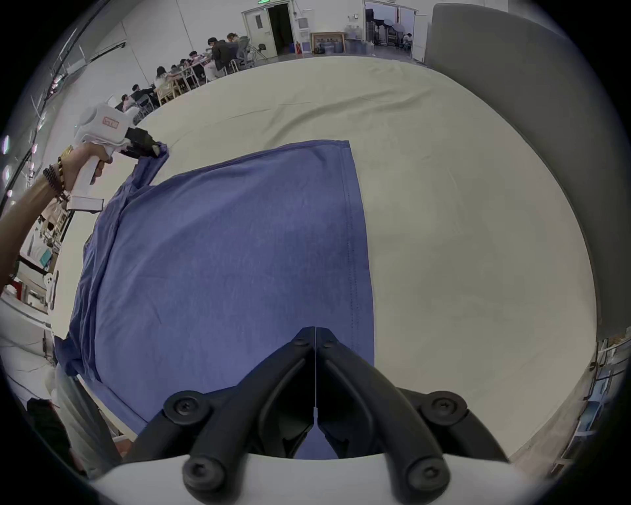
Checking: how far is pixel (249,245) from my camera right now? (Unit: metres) 0.18m
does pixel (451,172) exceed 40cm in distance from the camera no
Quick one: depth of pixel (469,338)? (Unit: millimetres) 115mm
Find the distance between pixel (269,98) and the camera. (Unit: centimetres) 33cm
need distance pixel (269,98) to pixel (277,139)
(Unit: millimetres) 224mm
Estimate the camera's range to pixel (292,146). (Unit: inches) 9in
